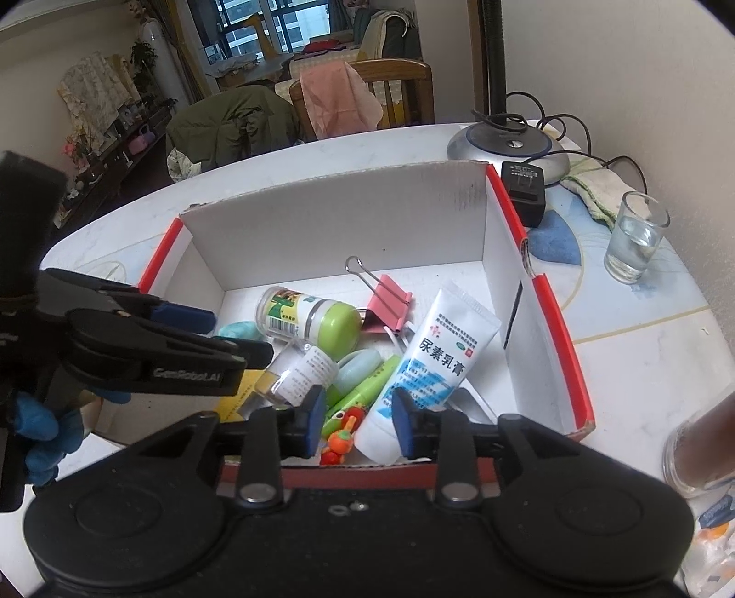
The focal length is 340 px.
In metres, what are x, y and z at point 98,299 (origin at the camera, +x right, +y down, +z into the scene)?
(-0.142, -0.008, 0.146)

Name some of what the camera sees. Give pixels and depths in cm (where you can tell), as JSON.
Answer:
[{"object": "tube", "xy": [441, 354], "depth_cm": 20.7}, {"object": "binder clip", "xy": [388, 304], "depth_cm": 27.4}, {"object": "box", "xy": [533, 295], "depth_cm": 17.1}, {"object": "glass", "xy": [636, 244]}, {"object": "jar", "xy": [308, 318], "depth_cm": 25.3}]

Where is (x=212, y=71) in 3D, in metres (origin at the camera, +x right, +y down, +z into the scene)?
(-1.456, -2.371, 2.489)

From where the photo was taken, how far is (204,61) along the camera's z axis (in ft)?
11.120

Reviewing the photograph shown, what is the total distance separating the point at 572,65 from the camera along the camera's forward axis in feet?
1.376

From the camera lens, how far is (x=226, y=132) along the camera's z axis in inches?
42.98

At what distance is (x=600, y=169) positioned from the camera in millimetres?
367

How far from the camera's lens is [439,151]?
1.515ft

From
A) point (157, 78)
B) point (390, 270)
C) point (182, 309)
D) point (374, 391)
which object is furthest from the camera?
point (157, 78)

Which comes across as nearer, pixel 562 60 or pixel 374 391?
pixel 374 391

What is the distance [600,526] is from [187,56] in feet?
17.163

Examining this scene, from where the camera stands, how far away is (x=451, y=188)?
0.836 feet

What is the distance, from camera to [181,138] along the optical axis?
105.8 centimetres

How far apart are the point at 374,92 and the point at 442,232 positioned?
92.2 centimetres

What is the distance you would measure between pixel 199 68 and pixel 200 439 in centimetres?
517.3

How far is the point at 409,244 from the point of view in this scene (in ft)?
0.994

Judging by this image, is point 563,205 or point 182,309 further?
point 563,205

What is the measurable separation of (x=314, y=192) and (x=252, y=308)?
5.35 inches
